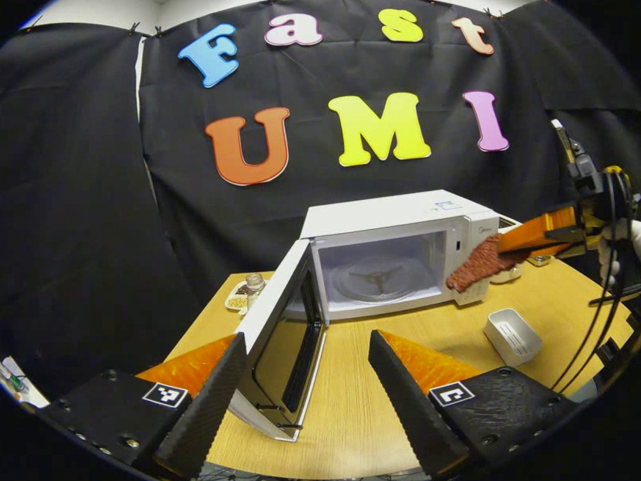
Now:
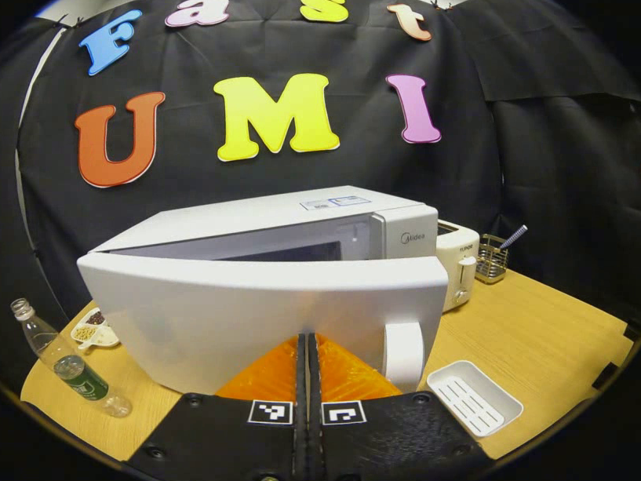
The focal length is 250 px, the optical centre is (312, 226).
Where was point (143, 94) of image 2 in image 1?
[269, 108]
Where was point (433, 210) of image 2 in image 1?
[497, 214]
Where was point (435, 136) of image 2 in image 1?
[504, 145]
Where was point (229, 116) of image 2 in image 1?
[345, 130]
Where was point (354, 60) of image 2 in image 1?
[435, 78]
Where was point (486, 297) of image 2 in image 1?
[534, 275]
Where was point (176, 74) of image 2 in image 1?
[293, 92]
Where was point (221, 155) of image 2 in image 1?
[342, 162]
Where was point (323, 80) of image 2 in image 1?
[414, 98]
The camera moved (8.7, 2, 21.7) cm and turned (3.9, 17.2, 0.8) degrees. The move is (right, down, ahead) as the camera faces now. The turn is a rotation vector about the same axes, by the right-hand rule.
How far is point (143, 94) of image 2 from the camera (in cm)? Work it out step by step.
Same point in image 1: (269, 108)
Lens distortion: too large to triangulate
Depth ≈ 47.7 cm
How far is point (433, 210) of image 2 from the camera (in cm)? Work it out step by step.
Same point in image 1: (497, 214)
Lens distortion: too large to triangulate
Depth ≈ 24.4 cm
